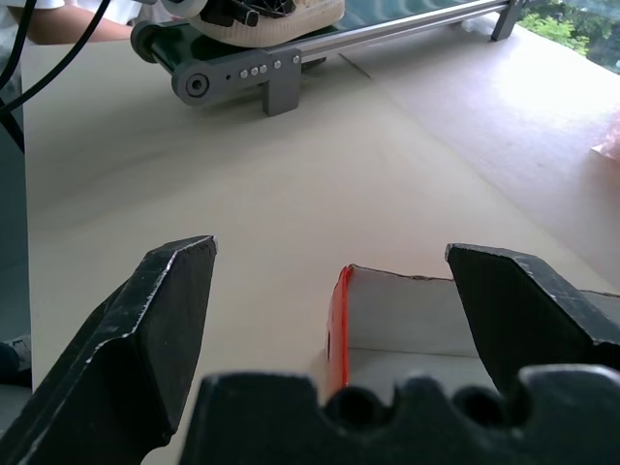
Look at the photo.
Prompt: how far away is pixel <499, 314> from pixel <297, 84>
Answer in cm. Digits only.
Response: 32.3

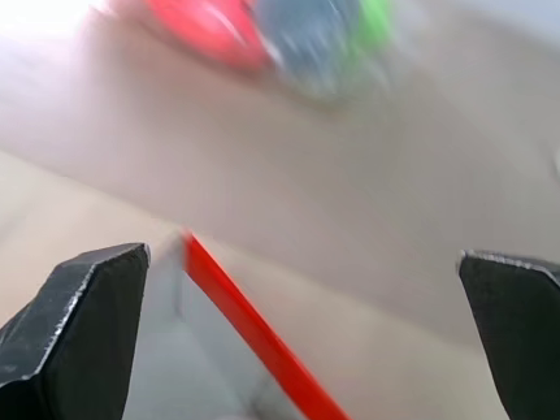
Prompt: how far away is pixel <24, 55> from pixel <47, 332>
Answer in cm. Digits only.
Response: 30.2

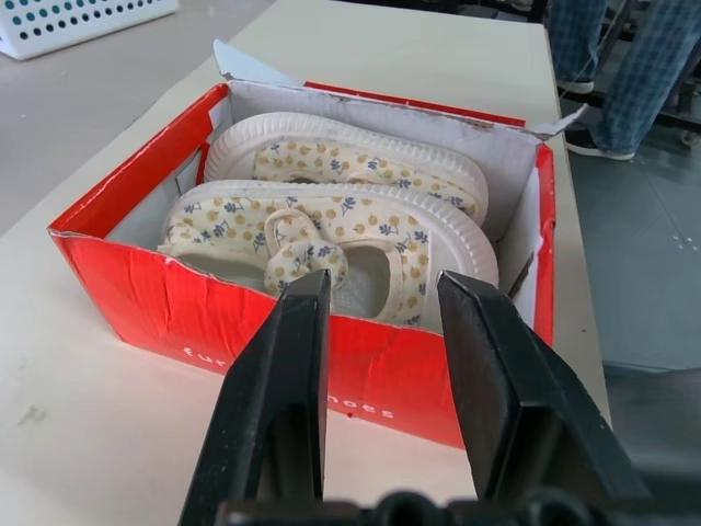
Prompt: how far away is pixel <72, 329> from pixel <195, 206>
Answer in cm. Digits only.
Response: 8.3

